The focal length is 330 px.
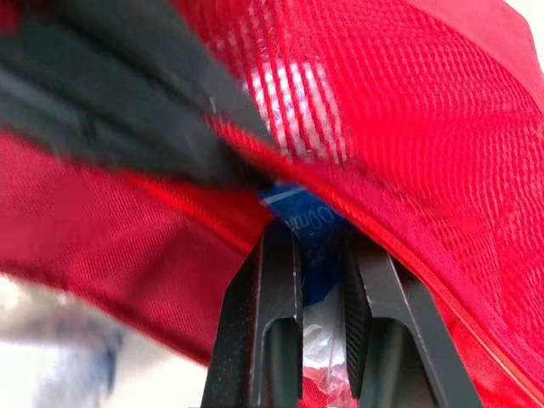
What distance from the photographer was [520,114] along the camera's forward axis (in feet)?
0.409

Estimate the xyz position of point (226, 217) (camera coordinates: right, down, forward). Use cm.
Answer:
(-1.3, 0.4, 9.2)

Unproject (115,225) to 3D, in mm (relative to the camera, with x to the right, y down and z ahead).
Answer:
(-44, 6, 90)

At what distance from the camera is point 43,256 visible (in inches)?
3.39

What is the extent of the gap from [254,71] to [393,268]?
2.28 inches

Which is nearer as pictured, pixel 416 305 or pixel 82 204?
pixel 416 305

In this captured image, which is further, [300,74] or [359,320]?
[300,74]

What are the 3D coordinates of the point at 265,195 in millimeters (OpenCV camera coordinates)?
(-2, -2, 79)

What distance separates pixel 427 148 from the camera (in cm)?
10.1

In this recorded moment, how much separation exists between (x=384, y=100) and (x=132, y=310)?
93 mm

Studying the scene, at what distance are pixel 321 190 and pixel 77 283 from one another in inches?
2.75

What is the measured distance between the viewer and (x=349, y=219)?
7.2 cm

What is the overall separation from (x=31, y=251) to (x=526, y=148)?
0.538 feet

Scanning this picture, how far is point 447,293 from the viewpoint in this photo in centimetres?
8.1

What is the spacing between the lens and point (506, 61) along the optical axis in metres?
0.130

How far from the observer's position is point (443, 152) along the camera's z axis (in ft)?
0.342

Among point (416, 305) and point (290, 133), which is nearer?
point (416, 305)

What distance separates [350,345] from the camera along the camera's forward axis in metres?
0.069

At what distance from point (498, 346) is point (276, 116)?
0.093 meters

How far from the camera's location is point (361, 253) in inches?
2.72
